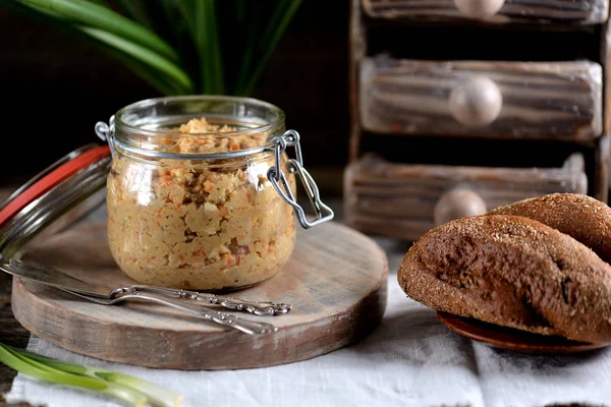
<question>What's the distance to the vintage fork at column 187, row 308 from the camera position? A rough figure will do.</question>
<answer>25 in.</answer>
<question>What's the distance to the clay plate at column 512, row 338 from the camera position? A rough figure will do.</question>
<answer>25 in.</answer>
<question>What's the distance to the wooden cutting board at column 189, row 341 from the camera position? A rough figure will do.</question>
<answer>25 in.</answer>
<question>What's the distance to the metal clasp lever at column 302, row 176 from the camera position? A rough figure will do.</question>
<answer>27 in.</answer>
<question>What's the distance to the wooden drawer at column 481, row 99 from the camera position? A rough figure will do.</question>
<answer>30 in.</answer>
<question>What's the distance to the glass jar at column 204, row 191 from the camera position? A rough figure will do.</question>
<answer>26 in.</answer>
